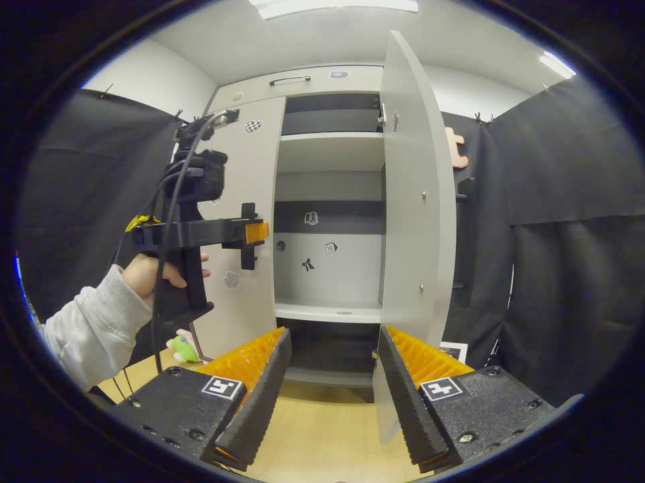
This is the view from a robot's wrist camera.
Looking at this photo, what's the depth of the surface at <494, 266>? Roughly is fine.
32 inches
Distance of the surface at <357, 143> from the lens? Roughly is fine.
17 inches
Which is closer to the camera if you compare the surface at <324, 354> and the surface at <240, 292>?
The surface at <240, 292>
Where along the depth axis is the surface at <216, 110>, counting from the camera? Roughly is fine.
17 inches
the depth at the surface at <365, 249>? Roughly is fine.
27 inches
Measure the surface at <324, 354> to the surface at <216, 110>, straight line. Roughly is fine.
35 inches
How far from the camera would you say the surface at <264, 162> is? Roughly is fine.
17 inches
